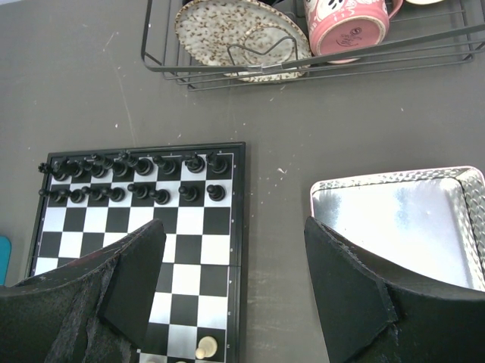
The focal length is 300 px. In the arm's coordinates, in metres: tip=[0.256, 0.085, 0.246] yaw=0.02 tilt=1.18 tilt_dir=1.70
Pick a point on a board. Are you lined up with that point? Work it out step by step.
Board: pixel (198, 300)
Where the gripper would land if lowered straight down: (282, 253)
Offset right in the picture ≈ -0.100 m
Offset up in the picture ≈ -0.056 m
Picture right, in the arm's axes = (cos(yaw), sin(yaw)) = (cos(0.02), sin(0.02)) = (1.000, 0.020)
Picture up, in the arm's axes = (-sin(yaw), cos(yaw)) = (-0.020, 1.000)
Move = offset right × picture right + offset up × picture up = -0.100 × (1.000, 0.020) + (-0.056) × (-0.020, 1.000) = (-0.099, -0.058) m
Target = tip + move = (0.256, 0.085) + (-0.099, -0.058) = (0.157, 0.027) m
Length of the move = √((-0.099)² + (-0.058)²) = 0.115 m
Lined up (within 0.02 m)? 0.115 ≥ 0.02, so no
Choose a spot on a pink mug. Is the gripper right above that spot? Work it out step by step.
Pink mug: pixel (342, 26)
Where the gripper would land if lowered straight down: (282, 253)
Offset right in the picture ≈ 0.083 m
Offset up in the picture ≈ 0.228 m
Picture right, in the arm's axes = (cos(yaw), sin(yaw)) = (cos(0.02), sin(0.02)) = (1.000, 0.020)
Picture up, in the arm's axes = (-sin(yaw), cos(yaw)) = (-0.020, 1.000)
Move = offset right × picture right + offset up × picture up = 0.083 × (1.000, 0.020) + 0.228 × (-0.020, 1.000) = (0.078, 0.230) m
Target = tip + move = (0.256, 0.085) + (0.078, 0.230) = (0.334, 0.315) m
Length of the move = √(0.078² + 0.230²) = 0.243 m
Lined up (within 0.02 m)? 0.243 ≥ 0.02, so no
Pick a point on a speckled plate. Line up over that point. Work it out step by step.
Speckled plate: pixel (209, 26)
Where the gripper would land if lowered straight down: (282, 253)
Offset right in the picture ≈ -0.066 m
Offset up in the picture ≈ 0.256 m
Picture right, in the arm's axes = (cos(yaw), sin(yaw)) = (cos(0.02), sin(0.02)) = (1.000, 0.020)
Picture up, in the arm's axes = (-sin(yaw), cos(yaw)) = (-0.020, 1.000)
Move = offset right × picture right + offset up × picture up = -0.066 × (1.000, 0.020) + 0.256 × (-0.020, 1.000) = (-0.071, 0.255) m
Target = tip + move = (0.256, 0.085) + (-0.071, 0.255) = (0.185, 0.340) m
Length of the move = √((-0.071)² + 0.255²) = 0.265 m
Lined up before the move (within 0.02 m)? 0.265 ≥ 0.02, so no
